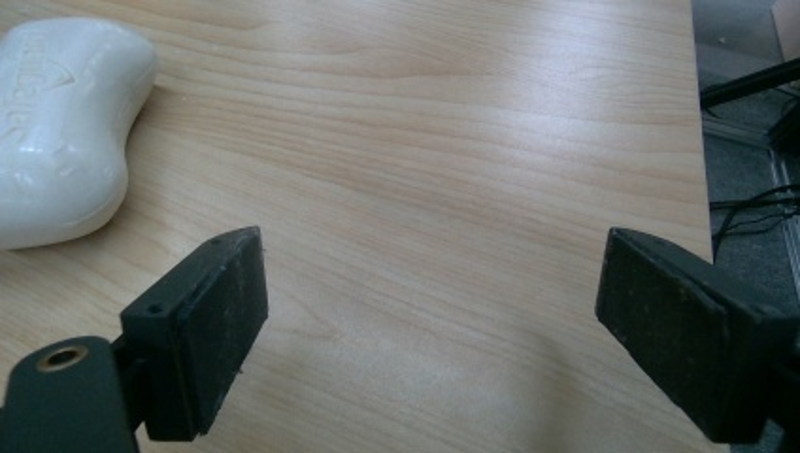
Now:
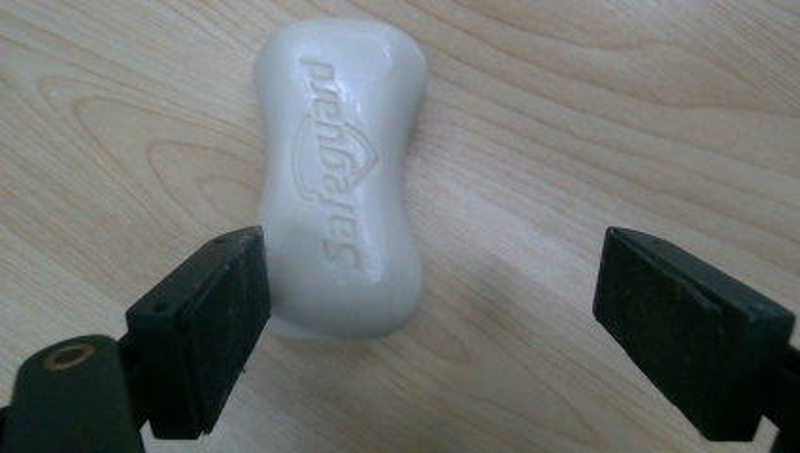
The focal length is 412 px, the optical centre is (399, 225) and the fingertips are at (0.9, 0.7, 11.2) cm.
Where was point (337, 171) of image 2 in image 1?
[28, 86]
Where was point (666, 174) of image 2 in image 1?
[387, 115]
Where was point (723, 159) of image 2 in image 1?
[433, 102]
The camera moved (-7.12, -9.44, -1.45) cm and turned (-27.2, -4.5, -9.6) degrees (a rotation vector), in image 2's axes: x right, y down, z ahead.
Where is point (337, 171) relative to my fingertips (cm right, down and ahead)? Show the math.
Match in image 1: (28, 86)
Lens distortion: small
Corrected for the turn = (28, 86) rotated by (27.2, 4.5, 9.6) degrees = (9, -263)
Disparity in y = -263 - 171 = -434 px
Pixels from centre = -263 - 225 = -488 px
Depth = (focal length * move down - pixels from centre * move ahead) / disparity = (412 * (-9.44) - (-488) * (-1.45)) / (-434) = (-3889.28 - 707.6) / (-434) = -4596.88 / (-434) = 10.6 cm
Right of the camera = (x - centre x) * depth / focal length = (337 - 399) * 10.6 / 412 = -1.6 cm
Down from the camera = (y - centre y) * depth / focal length = (171 - 225) * 10.6 / 412 = -1.4 cm
From the fingertips = (right, down, depth) - fingertips = (-1.6, -1.4, 10.6) - (0.9, 0.7, 11.2) = (-2.5, -2.1, -0.6) cm
If I closed now, would that point be between the fingertips? no
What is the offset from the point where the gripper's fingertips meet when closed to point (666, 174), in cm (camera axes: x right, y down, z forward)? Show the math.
Match in image 1: (387, 115)
Lens distortion: small
Corrected for the turn = (387, 115) rotated by (27.2, 4.5, 9.6) degrees = (465, -145)
Disparity in y = -145 - 174 = -319 px
Pixels from centre = -145 - 225 = -370 px
Depth = (focal length * move down - pixels from centre * move ahead) / disparity = (412 * (-9.44) - (-370) * (-1.45)) / (-319) = (-3889.28 - 536.5) / (-319) = -4425.78 / (-319) = 13.9 cm
Right of the camera = (x - centre x) * depth / focal length = (666 - 399) * 13.9 / 412 = 9.0 cm
Down from the camera = (y - centre y) * depth / focal length = (174 - 225) * 13.9 / 412 = -1.7 cm
From the fingertips = (right, down, depth) - fingertips = (9.0, -1.7, 13.9) - (0.9, 0.7, 11.2) = (8.1, -2.4, 2.7) cm
If I closed now, would that point be between the fingertips? no
